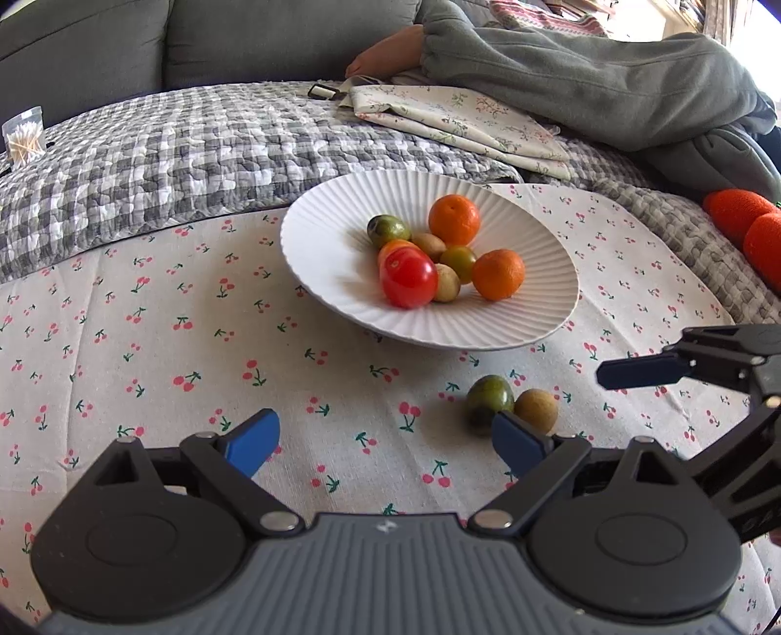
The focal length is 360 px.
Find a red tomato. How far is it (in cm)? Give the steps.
Position in the image: (408, 277)
Opposite edges: (401, 241), (415, 308)
Span in the image = √((415 - 401)² + (308 - 241)²) = 68 px
Real span ≈ 4.2 cm
Distance = focal length · real span / span in the image = 360 · 4.2 / 68 = 22.2 cm
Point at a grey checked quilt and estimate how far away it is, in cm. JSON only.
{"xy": [170, 157], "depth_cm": 28.0}
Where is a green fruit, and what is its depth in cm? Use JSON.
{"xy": [488, 398], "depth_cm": 18.2}
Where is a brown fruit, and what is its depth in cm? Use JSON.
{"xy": [536, 411], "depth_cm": 18.1}
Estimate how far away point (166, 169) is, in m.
0.274
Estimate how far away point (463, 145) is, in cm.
39.8
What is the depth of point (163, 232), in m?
0.275
